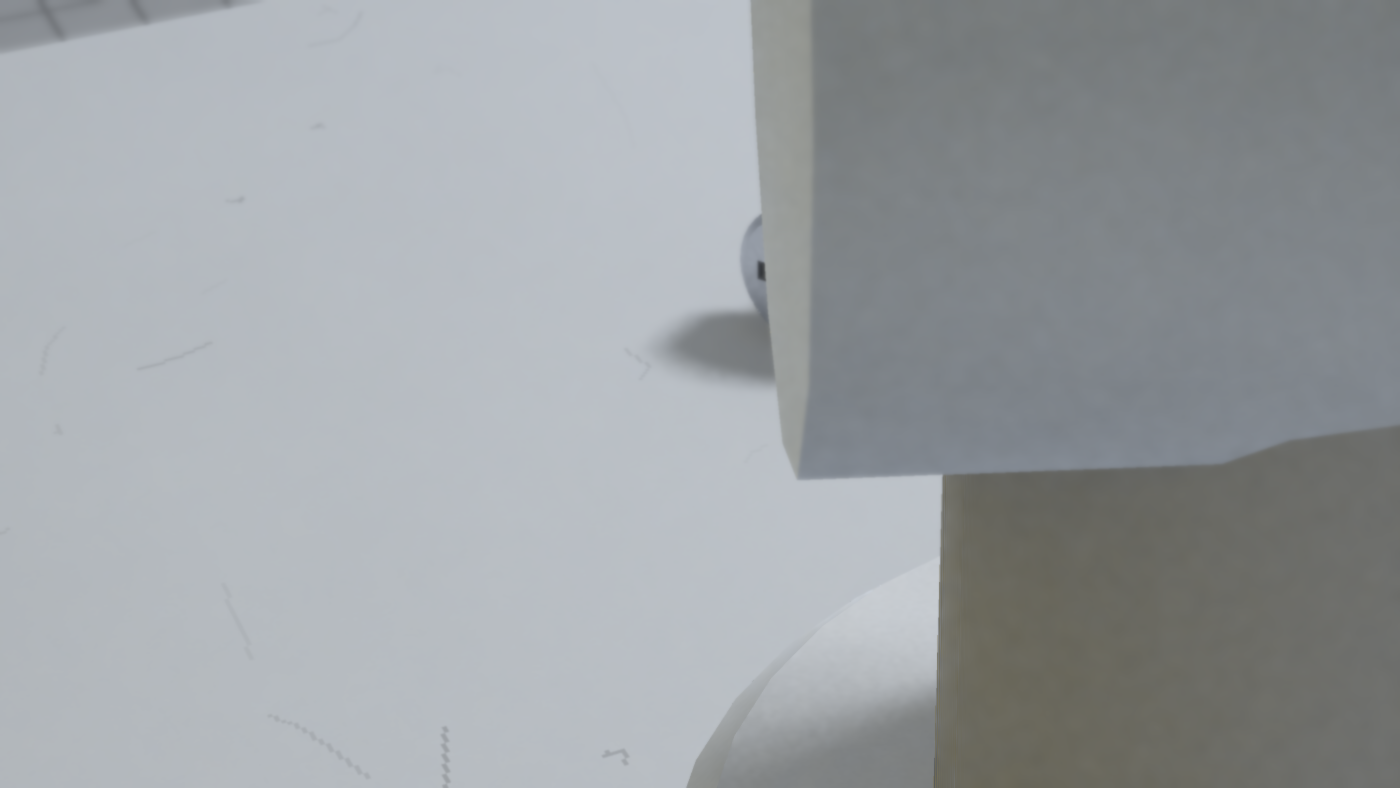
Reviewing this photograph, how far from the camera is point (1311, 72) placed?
0.177 m

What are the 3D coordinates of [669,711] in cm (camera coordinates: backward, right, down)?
(-34.5, -0.4, 3.7)

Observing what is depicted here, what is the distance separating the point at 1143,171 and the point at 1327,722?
0.059 meters

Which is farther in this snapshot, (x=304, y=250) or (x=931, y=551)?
(x=304, y=250)

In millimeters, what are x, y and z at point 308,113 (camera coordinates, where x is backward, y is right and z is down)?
(-474, -63, -45)

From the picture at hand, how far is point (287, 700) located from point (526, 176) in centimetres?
13.0

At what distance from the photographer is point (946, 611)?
0.257 metres

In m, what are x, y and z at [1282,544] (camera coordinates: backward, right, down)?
(-0.212, 0.042, 0.011)

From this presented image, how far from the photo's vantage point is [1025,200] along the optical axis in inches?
7.15

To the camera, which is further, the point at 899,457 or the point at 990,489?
the point at 990,489

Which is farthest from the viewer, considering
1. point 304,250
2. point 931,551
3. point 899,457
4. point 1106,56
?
point 304,250

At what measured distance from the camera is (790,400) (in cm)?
21.7

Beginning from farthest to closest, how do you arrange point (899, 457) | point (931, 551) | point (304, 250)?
point (304, 250) > point (931, 551) > point (899, 457)

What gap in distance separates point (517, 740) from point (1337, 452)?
153mm

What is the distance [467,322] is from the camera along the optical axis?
0.419 m

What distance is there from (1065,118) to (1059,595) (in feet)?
0.200

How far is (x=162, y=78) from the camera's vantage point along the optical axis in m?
0.486

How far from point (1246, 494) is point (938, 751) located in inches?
2.55

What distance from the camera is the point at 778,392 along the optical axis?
235 mm

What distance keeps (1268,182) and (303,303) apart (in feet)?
0.852

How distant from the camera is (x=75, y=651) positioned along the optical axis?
0.357 meters

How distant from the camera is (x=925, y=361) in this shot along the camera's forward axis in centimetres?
19.1
